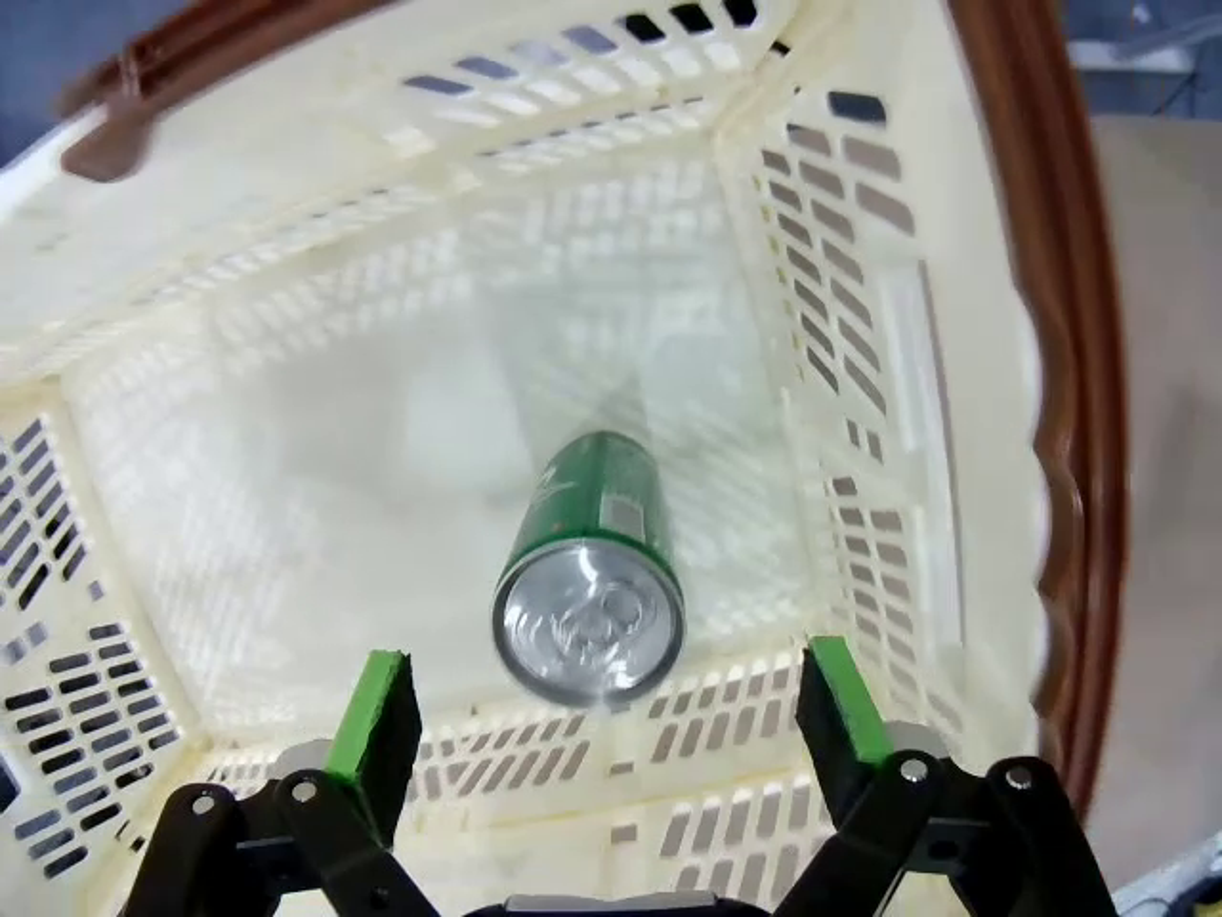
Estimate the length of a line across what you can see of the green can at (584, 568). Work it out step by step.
Real size ≈ 4.3 cm
Opposite edges: (505, 568), (673, 568)
Size in the image = 673 − 505 = 168 px
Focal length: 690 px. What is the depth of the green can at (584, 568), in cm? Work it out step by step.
Depth = focal length × real size / size in the image = 690 × 4.3 / 168 = 17.7 cm
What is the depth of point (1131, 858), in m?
0.389
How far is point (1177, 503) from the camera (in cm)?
30.6
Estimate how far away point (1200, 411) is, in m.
0.291
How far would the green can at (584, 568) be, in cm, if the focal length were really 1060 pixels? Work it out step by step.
Depth = focal length × real size / size in the image = 1060 × 4.3 / 168 = 27.1 cm
